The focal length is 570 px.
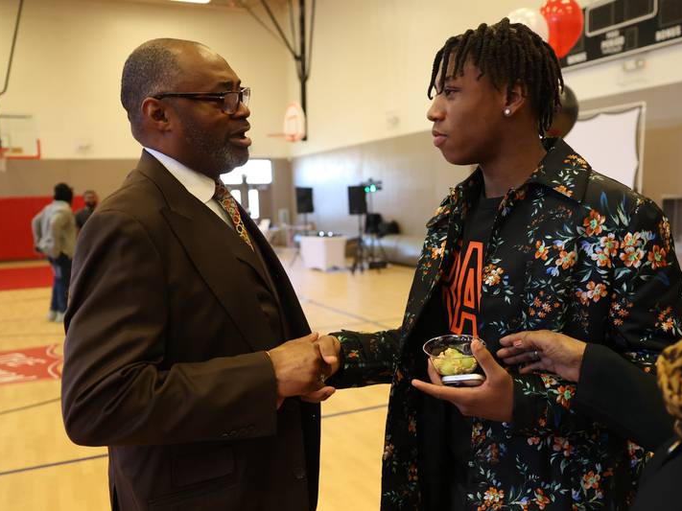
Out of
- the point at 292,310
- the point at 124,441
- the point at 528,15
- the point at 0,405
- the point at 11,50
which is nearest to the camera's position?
the point at 124,441

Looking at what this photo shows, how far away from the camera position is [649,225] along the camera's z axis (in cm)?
111

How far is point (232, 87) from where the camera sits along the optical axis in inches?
57.3

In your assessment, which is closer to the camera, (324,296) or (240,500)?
(240,500)

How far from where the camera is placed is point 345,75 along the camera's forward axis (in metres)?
14.0

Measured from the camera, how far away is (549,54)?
1.40 metres

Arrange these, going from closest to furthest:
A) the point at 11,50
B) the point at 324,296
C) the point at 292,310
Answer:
the point at 292,310, the point at 324,296, the point at 11,50

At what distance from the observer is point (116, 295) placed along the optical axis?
3.56 feet

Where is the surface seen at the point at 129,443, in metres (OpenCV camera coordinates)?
(-0.40, 0.36, 1.08)

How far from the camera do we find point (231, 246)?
4.32 feet

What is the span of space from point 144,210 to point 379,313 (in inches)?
239

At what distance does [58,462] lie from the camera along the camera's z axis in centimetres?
340

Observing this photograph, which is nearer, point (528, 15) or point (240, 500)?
point (240, 500)

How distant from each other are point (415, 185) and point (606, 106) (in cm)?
489

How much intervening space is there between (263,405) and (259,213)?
1690 centimetres

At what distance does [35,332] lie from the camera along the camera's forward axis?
6.88 metres

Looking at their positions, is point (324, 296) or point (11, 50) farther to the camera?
point (11, 50)

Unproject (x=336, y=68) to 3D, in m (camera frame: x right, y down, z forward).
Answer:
(-0.12, -4.74, 14.38)

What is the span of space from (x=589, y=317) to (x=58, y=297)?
299 inches

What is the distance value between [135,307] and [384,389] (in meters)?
3.59

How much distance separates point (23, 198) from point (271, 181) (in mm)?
6827

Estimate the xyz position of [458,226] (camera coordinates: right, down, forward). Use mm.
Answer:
(304, -75, 1467)

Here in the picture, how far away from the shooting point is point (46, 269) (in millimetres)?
13264
